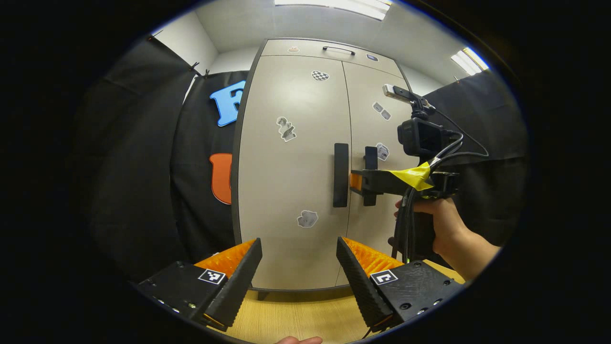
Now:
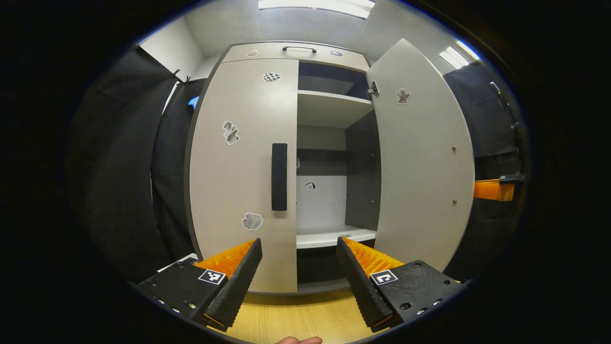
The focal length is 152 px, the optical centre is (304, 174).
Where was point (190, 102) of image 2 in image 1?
[211, 96]
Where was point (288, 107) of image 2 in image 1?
[341, 107]
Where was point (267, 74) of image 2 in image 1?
[315, 72]
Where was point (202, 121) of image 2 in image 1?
[251, 115]
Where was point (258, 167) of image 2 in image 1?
[316, 166]
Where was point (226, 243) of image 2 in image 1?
[277, 242]
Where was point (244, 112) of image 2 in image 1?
[298, 109]
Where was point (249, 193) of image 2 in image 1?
[307, 191]
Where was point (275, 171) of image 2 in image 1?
[338, 170]
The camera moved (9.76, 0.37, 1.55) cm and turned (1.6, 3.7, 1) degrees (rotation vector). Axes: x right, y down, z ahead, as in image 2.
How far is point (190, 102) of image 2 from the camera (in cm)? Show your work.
Match in image 1: (211, 96)
Lens distortion: too large to triangulate
Depth by eye ≈ 63.3 cm
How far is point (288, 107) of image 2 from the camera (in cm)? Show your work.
Match in image 1: (341, 107)
Lens distortion: too large to triangulate
Depth by eye ≈ 31.1 cm
